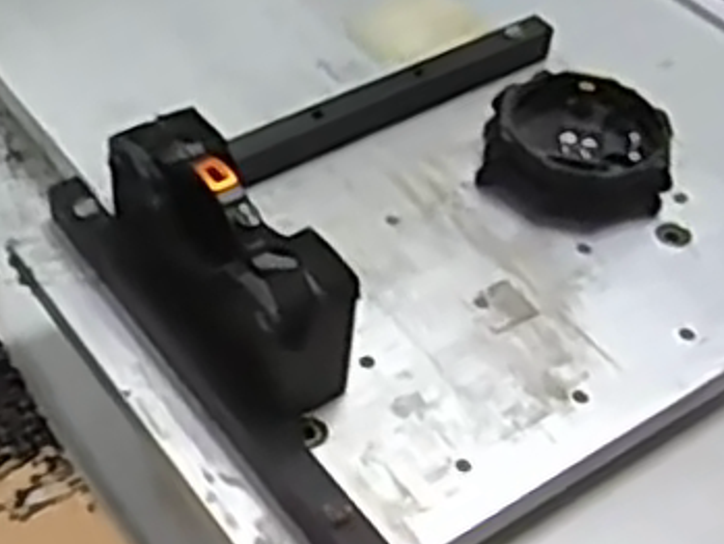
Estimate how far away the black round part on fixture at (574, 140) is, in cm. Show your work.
Endpoints: (481, 152), (672, 152)
True span ≈ 5.8 cm
Span in the image = 672 − 481 = 191 px
Focal length ≈ 1240 px
Distance = focal length × true span ÷ span in the image = 1240 × 5.8 ÷ 191 = 37.7 cm
